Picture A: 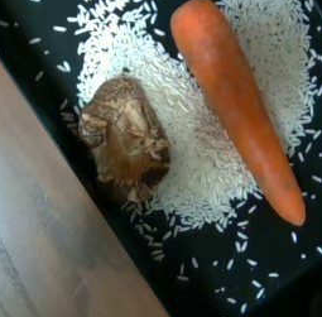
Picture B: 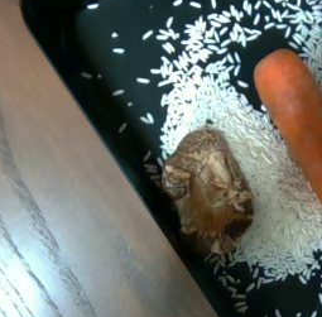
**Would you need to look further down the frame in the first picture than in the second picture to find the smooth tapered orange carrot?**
no

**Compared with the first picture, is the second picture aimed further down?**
no

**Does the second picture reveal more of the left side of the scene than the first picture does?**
yes

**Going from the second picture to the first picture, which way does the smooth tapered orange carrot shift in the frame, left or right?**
left

